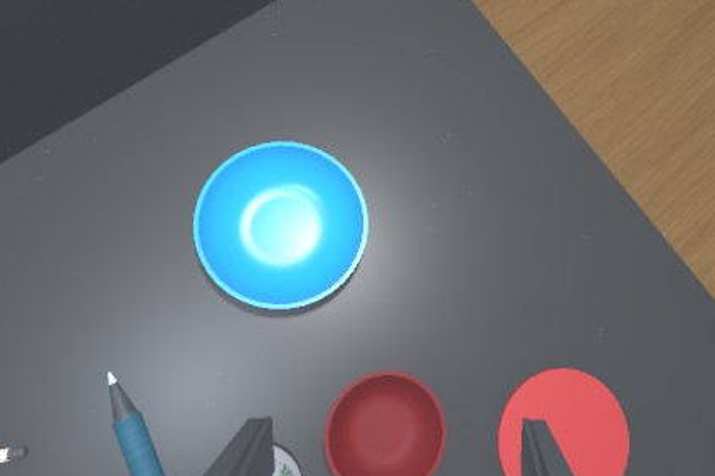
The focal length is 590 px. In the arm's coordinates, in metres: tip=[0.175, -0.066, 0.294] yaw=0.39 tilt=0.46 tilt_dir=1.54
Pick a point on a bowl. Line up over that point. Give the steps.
Bowl: pixel (386, 436)
Where the gripper would land: (345, 374)
Error right in the picture: about 0.030 m
Error up in the picture: about -0.041 m
Picture right, in the arm's axes = (cos(yaw), sin(yaw)) = (cos(0.39), sin(0.39)) = (0.925, 0.380)
Picture up, in the arm's axes = (-sin(yaw), cos(yaw)) = (-0.380, 0.925)
Move = error right * picture right + error up * picture up = 0.030 * (0.925, 0.380) + (-0.041) * (-0.380, 0.925) = (0.043, -0.027) m
New position = tip + move = (0.175, -0.066) + (0.043, -0.027) = (0.218, -0.093) m
Distance to move = sqrt(0.043^2 + (-0.027)^2) = 0.051 m
Lined up before moving (within 0.02 m)? 0.051 >= 0.02, so no
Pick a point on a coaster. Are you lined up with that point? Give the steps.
Coaster: pixel (576, 428)
Where the gripper would land: (345, 374)
Error right in the picture: about 0.171 m
Error up in the picture: about -0.039 m
Picture right, in the arm's axes = (cos(yaw), sin(yaw)) = (cos(0.39), sin(0.39)) = (0.925, 0.380)
Picture up, in the arm's axes = (-sin(yaw), cos(yaw)) = (-0.380, 0.925)
Move = error right * picture right + error up * picture up = 0.171 * (0.925, 0.380) + (-0.039) * (-0.380, 0.925) = (0.173, 0.029) m
New position = tip + move = (0.175, -0.066) + (0.173, 0.029) = (0.348, -0.037) m
Distance to move = sqrt(0.173^2 + 0.029^2) = 0.175 m
Lined up (within 0.02 m)? 0.175 >= 0.02, so no
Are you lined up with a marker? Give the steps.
Marker: pixel (140, 458)
Where the gripper would land: (345, 374)
Error right in the picture: about -0.126 m
Error up in the picture: about -0.048 m
Picture right, in the arm's axes = (cos(yaw), sin(yaw)) = (cos(0.39), sin(0.39)) = (0.925, 0.380)
Picture up, in the arm's axes = (-sin(yaw), cos(yaw)) = (-0.380, 0.925)
Move = error right * picture right + error up * picture up = -0.126 * (0.925, 0.380) + (-0.048) * (-0.380, 0.925) = (-0.098, -0.092) m
New position = tip + move = (0.175, -0.066) + (-0.098, -0.092) = (0.077, -0.158) m
Distance to move = sqrt((-0.098)^2 + (-0.092)^2) = 0.134 m
Lined up (within 0.02 m)? 0.134 >= 0.02, so no
